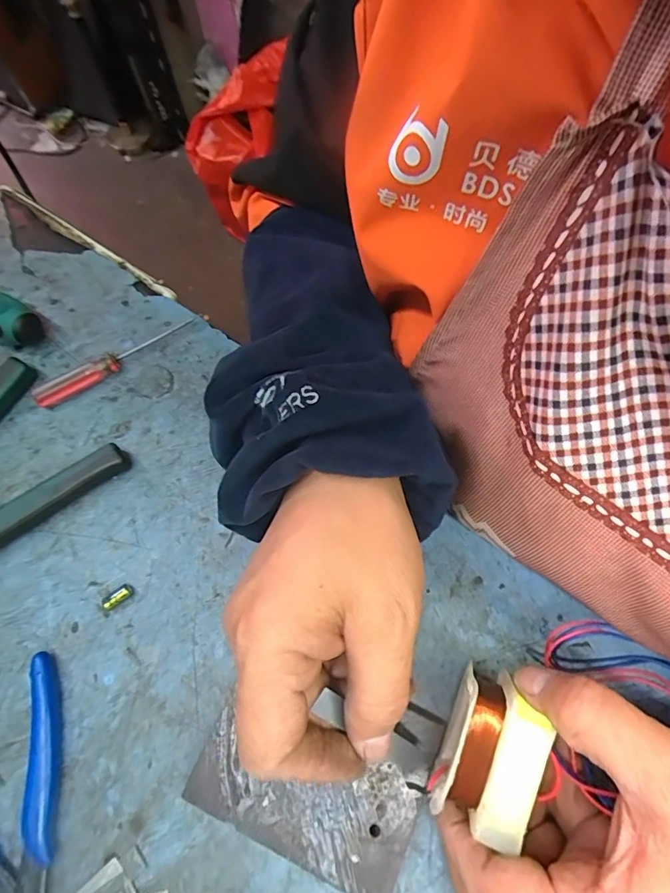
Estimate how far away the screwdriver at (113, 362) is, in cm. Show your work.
Edges: (33, 400), (195, 319)
Real size across the view: about 12.3 cm
Size in pixels = sqrt((195 - 33)^2 + (400 - 319)^2) = 181 px
Focal length: about 480 px
Depth = focal length * real size / size in pixels = 480 * 12.3 / 181 = 32.6 cm
